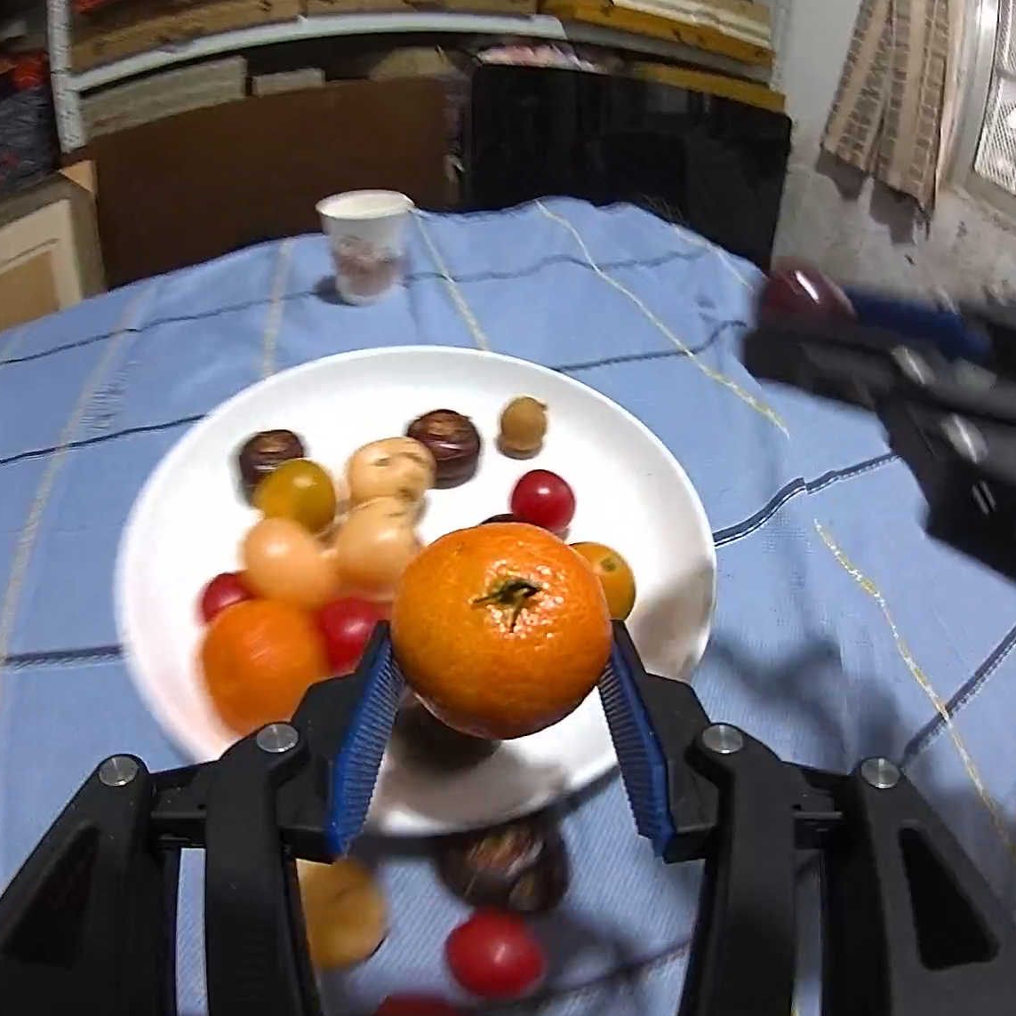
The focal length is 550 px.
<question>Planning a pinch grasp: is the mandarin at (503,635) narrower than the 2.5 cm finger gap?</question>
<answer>no</answer>
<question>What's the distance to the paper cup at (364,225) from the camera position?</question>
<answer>36.8 cm</answer>
